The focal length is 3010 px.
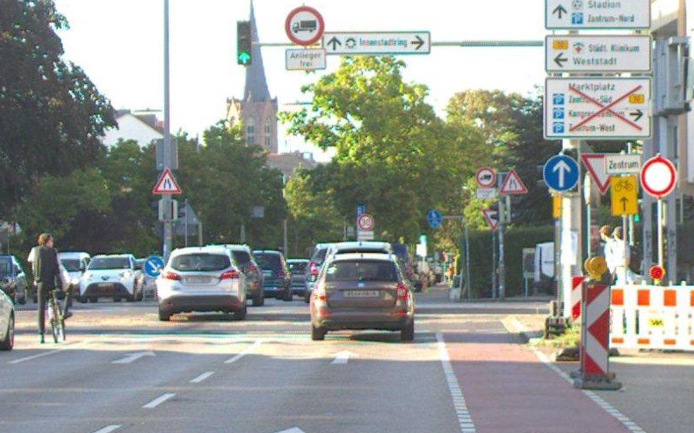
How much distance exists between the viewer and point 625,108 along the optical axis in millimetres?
54362

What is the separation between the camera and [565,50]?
54016mm

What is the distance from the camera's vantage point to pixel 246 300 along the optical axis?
6072cm

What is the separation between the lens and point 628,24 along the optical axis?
2141 inches

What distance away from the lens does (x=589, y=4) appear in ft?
179
